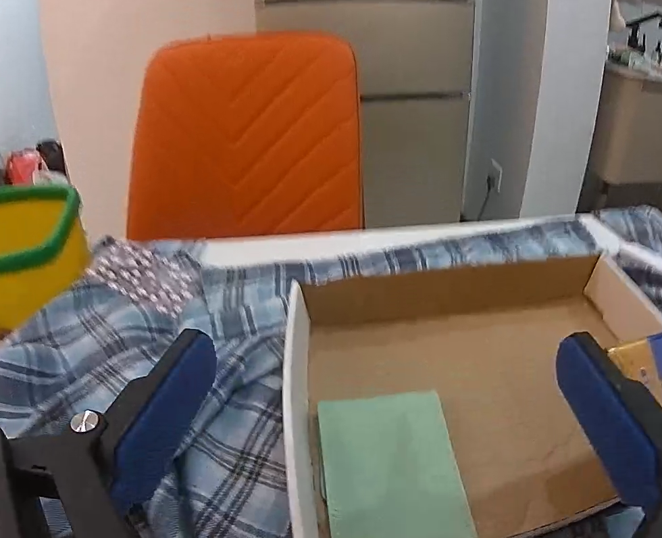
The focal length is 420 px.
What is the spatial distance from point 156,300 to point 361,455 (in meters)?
0.194

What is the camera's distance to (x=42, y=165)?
210.1 centimetres

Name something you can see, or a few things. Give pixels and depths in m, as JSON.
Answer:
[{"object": "open cardboard box", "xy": [452, 297], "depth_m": 0.291}, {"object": "flat green pack", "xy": [395, 472], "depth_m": 0.197}, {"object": "orange chair", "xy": [248, 141], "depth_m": 0.544}, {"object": "blue plaid shirt", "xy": [46, 372], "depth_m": 0.210}]

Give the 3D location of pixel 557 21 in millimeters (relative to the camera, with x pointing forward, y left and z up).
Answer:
(870, -617, 676)

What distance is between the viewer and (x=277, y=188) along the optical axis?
55.7 cm

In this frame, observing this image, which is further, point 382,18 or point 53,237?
point 382,18

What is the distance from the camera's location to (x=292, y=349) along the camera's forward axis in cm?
22.9

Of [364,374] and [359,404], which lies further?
[364,374]

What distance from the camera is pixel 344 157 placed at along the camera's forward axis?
0.508 m

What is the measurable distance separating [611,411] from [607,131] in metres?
1.454

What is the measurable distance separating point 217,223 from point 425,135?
61.8cm

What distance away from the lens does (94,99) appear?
51.70 inches

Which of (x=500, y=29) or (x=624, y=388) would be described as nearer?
(x=624, y=388)

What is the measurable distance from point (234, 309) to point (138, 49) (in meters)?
1.367

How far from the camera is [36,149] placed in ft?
7.341

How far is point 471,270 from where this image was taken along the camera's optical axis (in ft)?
0.927

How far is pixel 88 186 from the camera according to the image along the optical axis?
1.529 m

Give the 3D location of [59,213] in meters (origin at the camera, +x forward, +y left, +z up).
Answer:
(0.304, 0.239, 0.039)
